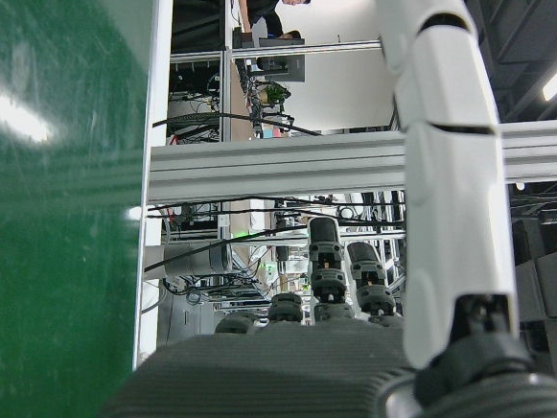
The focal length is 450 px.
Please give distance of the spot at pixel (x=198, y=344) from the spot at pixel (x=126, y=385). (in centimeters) Looks like 1.9 cm.
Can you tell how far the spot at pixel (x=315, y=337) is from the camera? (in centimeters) I'd estimate 10.7 cm.
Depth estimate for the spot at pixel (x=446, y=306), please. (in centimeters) The spot at pixel (x=446, y=306) sits about 7.9 cm away.
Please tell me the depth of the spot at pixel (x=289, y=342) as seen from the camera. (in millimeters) The depth is 104 mm.
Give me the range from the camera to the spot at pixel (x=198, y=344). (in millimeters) I'd say 102 mm.
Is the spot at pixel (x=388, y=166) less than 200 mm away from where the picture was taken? no
